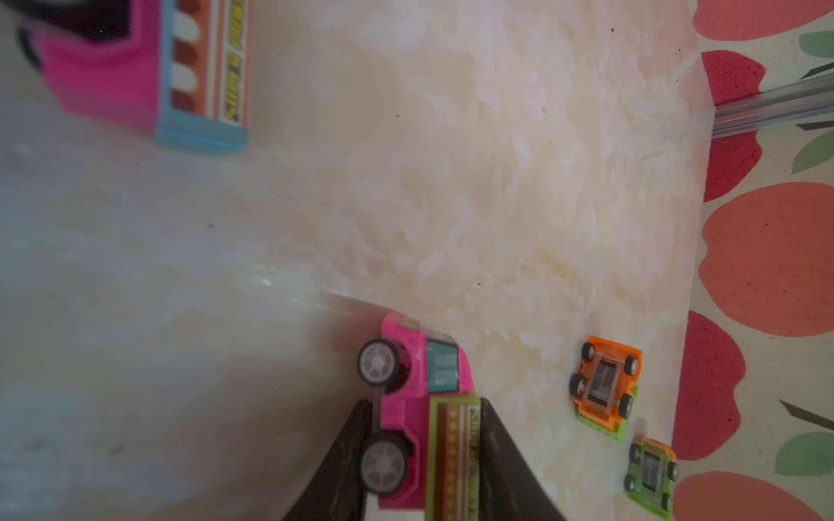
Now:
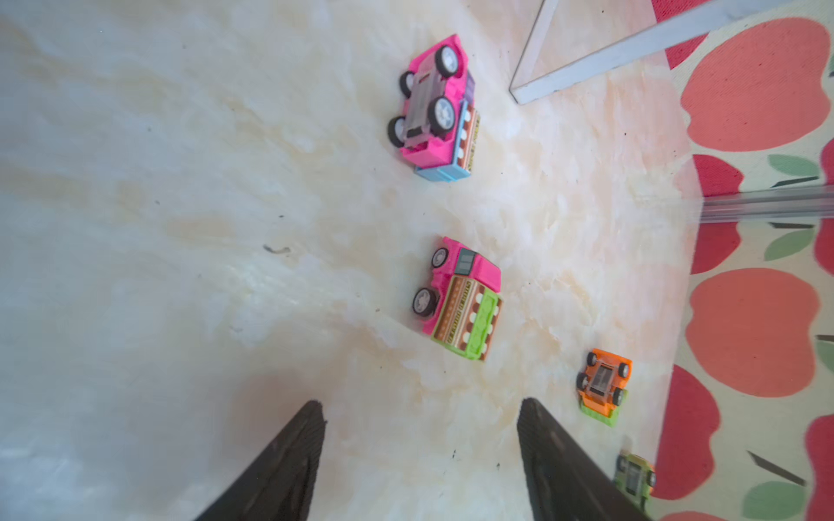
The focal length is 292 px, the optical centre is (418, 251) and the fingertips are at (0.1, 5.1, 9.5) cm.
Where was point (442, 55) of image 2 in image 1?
out of view
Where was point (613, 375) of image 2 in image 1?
[617, 374]
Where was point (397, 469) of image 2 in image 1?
out of view
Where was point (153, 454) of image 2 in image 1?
out of view
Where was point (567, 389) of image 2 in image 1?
[557, 402]
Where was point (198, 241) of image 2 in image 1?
out of view
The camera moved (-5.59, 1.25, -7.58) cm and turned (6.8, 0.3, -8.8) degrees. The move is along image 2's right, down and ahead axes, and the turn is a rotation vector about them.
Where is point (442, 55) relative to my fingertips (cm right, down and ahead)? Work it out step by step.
Match in image 1: out of view, so can't triangulate
Estimated depth ≈ 12.2 cm
Right of the camera ≈ 1.0 cm
Down from the camera ≈ -7.6 cm
From the fingertips = (right, down, depth) - fingertips = (1.0, -7.6, 12.2) - (0.1, 5.1, 9.5) = (0.9, -12.7, 2.7) cm
Would the fingertips close on that exact spot? no
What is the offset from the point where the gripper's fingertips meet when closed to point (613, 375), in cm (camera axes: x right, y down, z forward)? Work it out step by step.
Match in image 1: (617, 374)
Lens distortion: small
Without the rotation = (617, 374) rotated by (-6.8, -0.3, 8.8) degrees = (603, 448)
Disparity in y = 448 - 375 = 73 px
Pixels from centre = 448 - 251 = 197 px
Depth = (focal length × move down - pixels from centre × move ahead) / disparity = (292 × 1.25 - 197 × (-7.58)) / 73 = (365 - (-1493.26)) / 73 = 1858.26 / 73 = 25.5 cm
Right of the camera ≈ 17.0 cm
Down from the camera ≈ 10.1 cm
From the fingertips = (right, down, depth) - fingertips = (17.0, 10.1, 25.5) - (0.1, 5.1, 9.5) = (16.9, 5.0, 16.0) cm
Would the fingertips close on that exact spot? no
